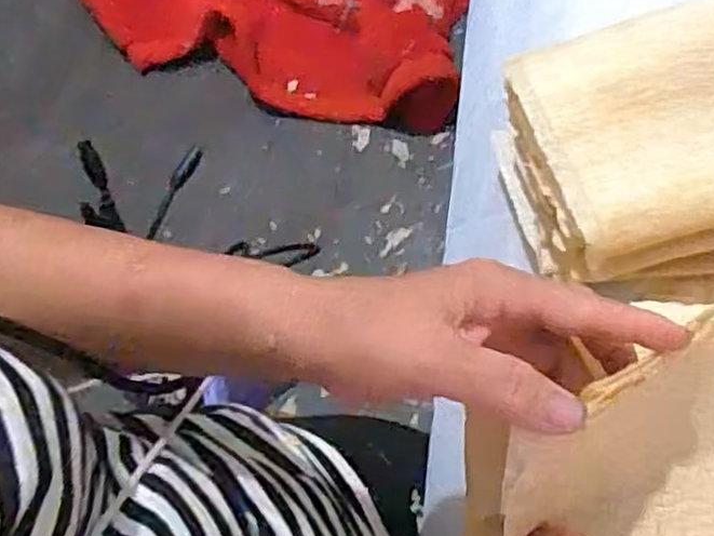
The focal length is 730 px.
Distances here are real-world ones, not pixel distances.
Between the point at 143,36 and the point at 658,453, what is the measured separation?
4.125ft

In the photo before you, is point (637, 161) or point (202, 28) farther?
point (202, 28)

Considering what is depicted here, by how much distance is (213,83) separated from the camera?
4.292ft

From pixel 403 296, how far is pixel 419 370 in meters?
0.032

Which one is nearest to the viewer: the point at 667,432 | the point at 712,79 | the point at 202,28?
the point at 667,432

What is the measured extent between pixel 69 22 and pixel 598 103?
4.291 ft

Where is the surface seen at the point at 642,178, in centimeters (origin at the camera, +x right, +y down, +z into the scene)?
(15.1, -4.7, 36.8)

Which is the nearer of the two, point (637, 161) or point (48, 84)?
point (637, 161)

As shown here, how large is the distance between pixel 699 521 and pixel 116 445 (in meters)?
0.264

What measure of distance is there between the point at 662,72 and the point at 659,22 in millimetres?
34

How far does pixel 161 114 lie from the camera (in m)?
1.325

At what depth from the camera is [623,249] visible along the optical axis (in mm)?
366

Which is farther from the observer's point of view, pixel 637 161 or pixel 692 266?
pixel 692 266

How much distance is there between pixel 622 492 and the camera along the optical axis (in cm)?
34.1

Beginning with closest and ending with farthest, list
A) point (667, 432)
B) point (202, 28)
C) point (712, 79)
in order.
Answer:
point (667, 432) → point (712, 79) → point (202, 28)

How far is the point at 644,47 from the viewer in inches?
14.92

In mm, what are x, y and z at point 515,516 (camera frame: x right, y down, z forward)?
(67, 99, 312)

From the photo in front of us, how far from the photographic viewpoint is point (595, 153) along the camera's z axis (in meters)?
0.374

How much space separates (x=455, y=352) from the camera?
272mm

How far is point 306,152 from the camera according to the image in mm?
1240

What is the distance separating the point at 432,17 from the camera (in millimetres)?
1195

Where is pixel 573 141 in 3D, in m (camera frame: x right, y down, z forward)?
(0.116, -0.068, 0.375)

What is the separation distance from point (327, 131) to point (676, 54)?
889mm
